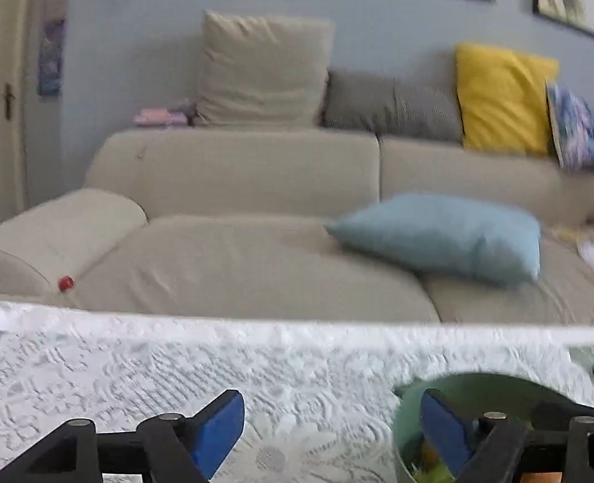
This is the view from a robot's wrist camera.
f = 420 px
Q: camera to the point at (22, 80) distance pls
I need it in cm.
A: 232 cm
Q: camera to the point at (62, 229) distance pls
I need it in cm.
A: 90 cm
Q: camera to the point at (170, 322) distance pls
I need it in cm.
A: 60 cm
Q: camera to the point at (401, 158) distance pls
I need it in cm.
A: 133 cm
Q: camera to the point at (208, 134) distance pls
I need it in cm.
A: 133 cm
